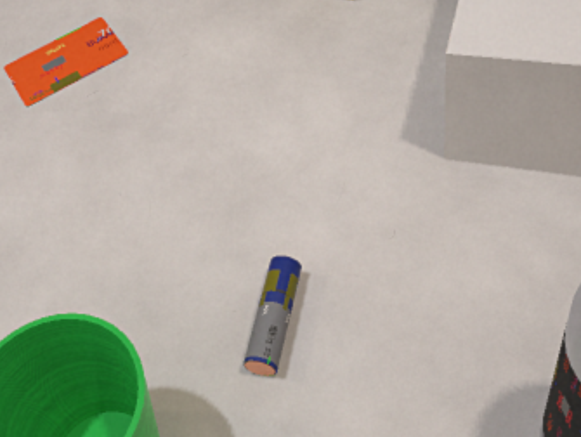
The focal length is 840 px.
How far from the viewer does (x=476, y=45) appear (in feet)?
1.475

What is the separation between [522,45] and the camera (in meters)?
0.445

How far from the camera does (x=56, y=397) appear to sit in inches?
16.89

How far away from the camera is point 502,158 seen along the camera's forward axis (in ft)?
1.669
